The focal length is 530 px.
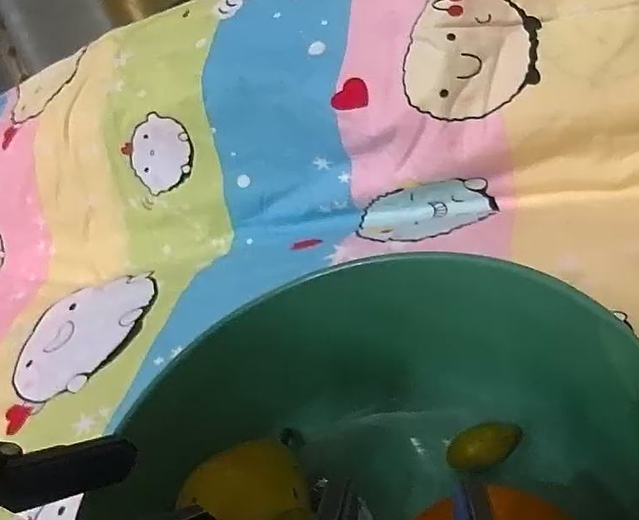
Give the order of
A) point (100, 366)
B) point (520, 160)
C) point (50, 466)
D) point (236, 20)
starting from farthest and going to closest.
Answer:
point (236, 20), point (100, 366), point (520, 160), point (50, 466)

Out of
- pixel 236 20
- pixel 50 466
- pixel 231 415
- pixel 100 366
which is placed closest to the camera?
pixel 50 466

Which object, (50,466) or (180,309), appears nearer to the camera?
(50,466)

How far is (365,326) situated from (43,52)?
0.988 m

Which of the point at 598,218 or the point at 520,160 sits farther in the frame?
the point at 520,160

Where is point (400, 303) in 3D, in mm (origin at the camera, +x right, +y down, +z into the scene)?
(33, 17, 209)

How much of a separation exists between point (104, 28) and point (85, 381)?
2.636ft

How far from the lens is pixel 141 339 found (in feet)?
1.238

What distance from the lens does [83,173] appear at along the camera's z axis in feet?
1.639

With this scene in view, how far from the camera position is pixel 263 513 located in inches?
6.99

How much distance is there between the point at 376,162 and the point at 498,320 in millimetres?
216

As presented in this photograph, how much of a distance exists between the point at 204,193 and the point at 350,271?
28.0 centimetres

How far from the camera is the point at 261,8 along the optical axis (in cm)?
40.4

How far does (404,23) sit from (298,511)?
312 millimetres

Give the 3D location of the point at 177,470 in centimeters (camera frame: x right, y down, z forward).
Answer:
(-6.4, 8.7, 20.8)

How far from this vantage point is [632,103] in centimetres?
28.7

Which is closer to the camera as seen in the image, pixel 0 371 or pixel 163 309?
pixel 163 309

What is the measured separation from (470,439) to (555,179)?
21.8cm

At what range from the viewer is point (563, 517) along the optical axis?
0.131m

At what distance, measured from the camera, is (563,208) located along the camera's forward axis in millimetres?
331

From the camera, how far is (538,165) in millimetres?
337

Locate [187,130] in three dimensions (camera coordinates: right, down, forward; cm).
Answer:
(-11.6, -11.4, 43.9)

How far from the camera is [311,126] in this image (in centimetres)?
39.0
